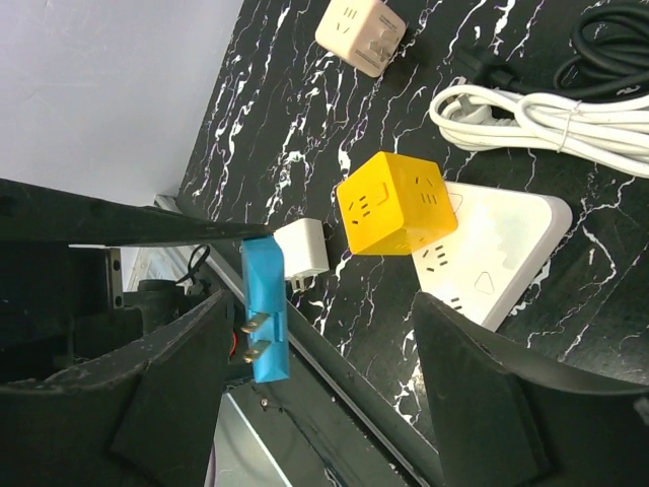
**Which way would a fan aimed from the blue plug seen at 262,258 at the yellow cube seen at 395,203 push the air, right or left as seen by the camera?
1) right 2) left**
1

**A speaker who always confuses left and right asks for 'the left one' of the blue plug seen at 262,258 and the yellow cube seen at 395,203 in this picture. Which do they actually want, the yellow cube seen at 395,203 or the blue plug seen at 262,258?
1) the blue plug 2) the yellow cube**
2

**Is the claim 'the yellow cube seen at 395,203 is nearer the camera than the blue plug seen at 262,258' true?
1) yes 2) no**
2

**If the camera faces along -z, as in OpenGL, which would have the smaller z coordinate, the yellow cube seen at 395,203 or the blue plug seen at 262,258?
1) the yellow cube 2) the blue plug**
1

